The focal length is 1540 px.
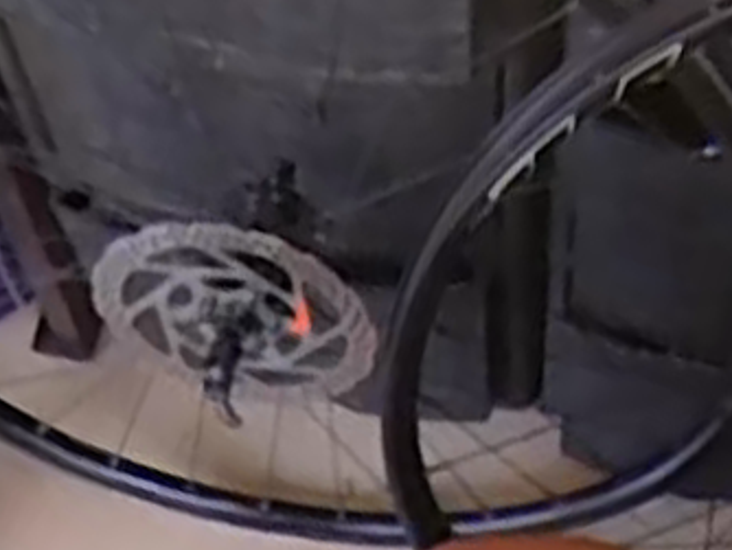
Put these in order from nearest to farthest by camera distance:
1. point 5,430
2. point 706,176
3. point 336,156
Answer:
point 706,176, point 336,156, point 5,430

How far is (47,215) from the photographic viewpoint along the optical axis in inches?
41.57

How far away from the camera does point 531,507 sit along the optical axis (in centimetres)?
100.8

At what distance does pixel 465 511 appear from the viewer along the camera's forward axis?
1040 millimetres

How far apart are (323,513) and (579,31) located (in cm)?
45.2

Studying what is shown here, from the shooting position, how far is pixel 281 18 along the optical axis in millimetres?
766

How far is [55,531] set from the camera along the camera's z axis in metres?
1.131

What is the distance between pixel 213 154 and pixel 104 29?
0.487 ft

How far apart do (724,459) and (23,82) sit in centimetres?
50.5

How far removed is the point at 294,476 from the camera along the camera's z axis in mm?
1102

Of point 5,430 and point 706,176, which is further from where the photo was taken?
point 5,430

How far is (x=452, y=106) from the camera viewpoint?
84.8cm

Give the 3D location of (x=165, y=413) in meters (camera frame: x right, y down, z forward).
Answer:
(-0.145, 0.100, 1.132)

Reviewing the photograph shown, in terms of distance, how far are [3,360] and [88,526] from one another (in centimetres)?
14.4

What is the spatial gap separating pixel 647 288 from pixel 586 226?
0.062 meters

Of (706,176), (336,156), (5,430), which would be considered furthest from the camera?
(5,430)

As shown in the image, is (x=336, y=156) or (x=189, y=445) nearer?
(x=336, y=156)

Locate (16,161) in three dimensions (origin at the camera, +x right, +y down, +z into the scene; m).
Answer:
(-0.223, -0.073, 0.995)

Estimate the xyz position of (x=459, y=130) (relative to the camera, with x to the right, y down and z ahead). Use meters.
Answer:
(0.052, -0.081, 0.860)

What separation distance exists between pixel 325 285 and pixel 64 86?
24.4 cm

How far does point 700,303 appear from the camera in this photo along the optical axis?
856mm

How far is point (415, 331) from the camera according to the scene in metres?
0.773

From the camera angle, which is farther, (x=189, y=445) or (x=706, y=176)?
(x=189, y=445)
